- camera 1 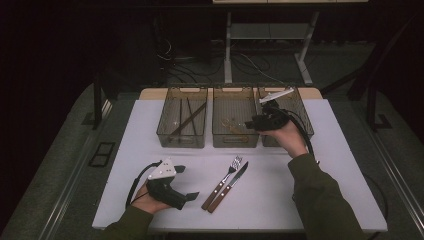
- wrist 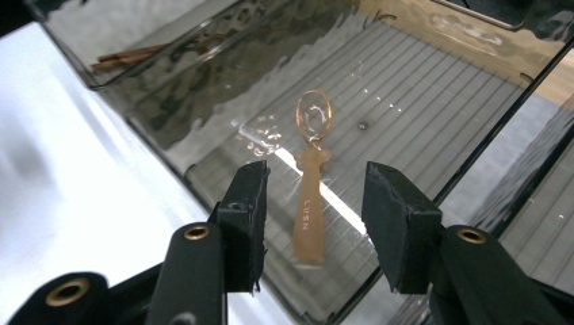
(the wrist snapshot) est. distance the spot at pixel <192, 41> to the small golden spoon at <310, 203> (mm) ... 134
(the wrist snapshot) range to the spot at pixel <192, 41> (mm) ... 197
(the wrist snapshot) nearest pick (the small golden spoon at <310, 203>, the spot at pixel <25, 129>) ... small golden spoon at <310, 203>
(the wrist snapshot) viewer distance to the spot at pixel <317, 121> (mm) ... 239
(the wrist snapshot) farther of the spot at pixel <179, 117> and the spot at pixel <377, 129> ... spot at pixel <377, 129>
